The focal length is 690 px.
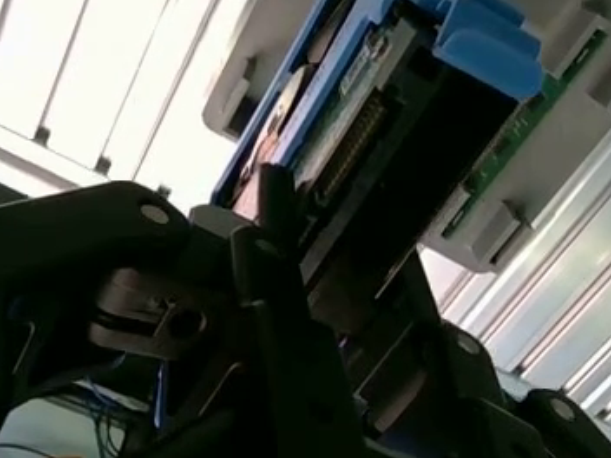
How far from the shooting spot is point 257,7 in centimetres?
37.6

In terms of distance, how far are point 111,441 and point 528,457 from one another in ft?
4.790

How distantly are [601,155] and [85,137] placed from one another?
0.309 metres

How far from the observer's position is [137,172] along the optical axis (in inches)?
16.80

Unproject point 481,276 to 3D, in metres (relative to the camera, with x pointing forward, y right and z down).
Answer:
(0.457, 0.116, 0.032)

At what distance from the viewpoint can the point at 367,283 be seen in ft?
0.445

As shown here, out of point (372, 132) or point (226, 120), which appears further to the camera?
point (226, 120)

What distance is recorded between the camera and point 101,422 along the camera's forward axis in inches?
54.14

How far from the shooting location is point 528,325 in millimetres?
474

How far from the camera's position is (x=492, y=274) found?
45.6cm

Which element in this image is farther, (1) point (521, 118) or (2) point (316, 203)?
(1) point (521, 118)

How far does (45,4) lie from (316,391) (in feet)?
1.179

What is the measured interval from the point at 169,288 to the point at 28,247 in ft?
0.077

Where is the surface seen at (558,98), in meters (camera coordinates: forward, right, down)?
(0.369, 0.131, -0.068)

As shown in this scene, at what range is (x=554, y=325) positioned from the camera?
473mm

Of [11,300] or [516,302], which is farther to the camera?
[516,302]

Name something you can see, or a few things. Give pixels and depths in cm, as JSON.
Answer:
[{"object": "disk", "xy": [374, 117], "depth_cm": 13.0}]

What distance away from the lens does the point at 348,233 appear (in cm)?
13.2
